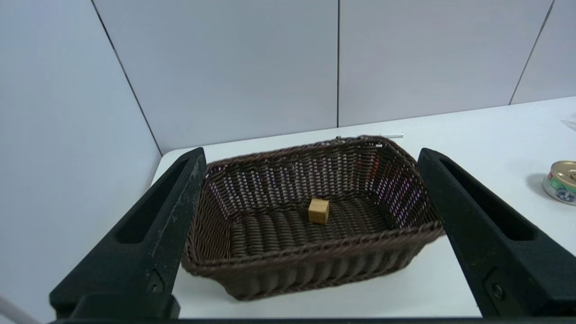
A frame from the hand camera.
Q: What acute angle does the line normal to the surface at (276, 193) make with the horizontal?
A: 19°
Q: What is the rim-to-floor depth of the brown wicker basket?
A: 99 millimeters
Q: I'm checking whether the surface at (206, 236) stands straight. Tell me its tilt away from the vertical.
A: 11°
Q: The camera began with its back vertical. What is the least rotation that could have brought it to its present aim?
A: 39°
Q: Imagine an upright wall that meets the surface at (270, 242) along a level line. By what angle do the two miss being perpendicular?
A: 3°
